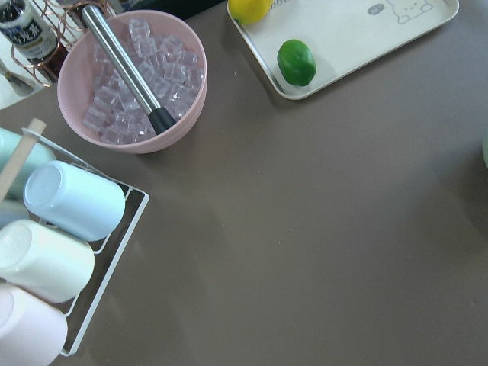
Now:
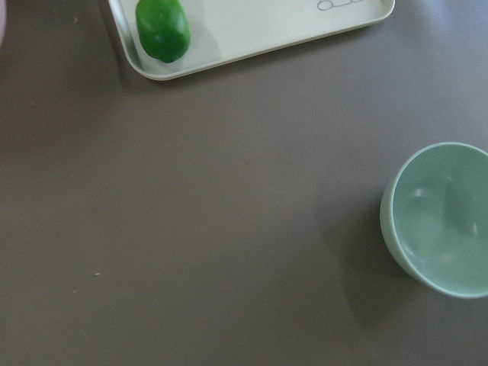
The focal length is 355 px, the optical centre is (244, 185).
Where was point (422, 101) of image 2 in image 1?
out of view
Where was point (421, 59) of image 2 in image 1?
out of view
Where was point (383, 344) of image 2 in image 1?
out of view
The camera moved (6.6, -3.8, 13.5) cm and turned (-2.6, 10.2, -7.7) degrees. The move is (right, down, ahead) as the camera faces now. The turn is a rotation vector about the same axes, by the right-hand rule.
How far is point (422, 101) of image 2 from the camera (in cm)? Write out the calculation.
Match in image 1: out of view, so can't triangulate
Estimated depth ~ 41.4 cm
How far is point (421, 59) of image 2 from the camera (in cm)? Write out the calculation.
Match in image 1: out of view, so can't triangulate
Estimated depth ~ 42.8 cm
